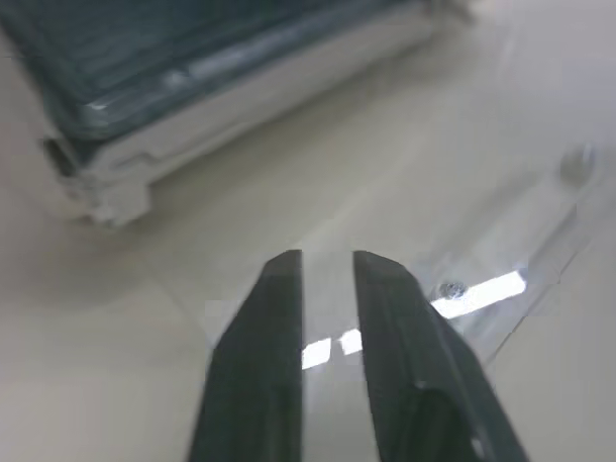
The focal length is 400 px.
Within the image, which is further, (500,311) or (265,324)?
(500,311)

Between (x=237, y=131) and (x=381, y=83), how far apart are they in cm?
10.9

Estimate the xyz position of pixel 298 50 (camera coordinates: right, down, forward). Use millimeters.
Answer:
(-5, -93, 205)

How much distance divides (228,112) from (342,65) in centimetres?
7.7

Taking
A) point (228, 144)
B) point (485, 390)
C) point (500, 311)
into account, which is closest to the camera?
point (485, 390)

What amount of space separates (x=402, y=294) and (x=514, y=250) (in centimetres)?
12.4

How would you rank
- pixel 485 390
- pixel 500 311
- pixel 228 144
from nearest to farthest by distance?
pixel 485 390
pixel 500 311
pixel 228 144

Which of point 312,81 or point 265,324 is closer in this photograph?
point 265,324

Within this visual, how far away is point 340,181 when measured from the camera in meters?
0.201

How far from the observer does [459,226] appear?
18.2 centimetres

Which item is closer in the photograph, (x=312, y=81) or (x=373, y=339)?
(x=373, y=339)

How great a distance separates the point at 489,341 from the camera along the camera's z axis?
0.482 feet

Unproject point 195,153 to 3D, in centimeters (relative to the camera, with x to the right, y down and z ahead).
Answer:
(-5.0, -3.4, 17.6)

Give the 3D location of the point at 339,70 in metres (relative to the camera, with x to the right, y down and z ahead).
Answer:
(0.017, -0.088, 0.220)

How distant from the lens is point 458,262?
17.1 centimetres

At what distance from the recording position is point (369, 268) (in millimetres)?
83

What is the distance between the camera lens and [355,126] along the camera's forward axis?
22.5 cm

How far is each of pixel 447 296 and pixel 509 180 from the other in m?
0.078

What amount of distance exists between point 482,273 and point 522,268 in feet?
0.058

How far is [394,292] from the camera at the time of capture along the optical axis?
0.074 metres

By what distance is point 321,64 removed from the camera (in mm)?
209

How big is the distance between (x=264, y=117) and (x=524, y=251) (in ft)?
0.441

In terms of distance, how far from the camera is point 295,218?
0.186 meters
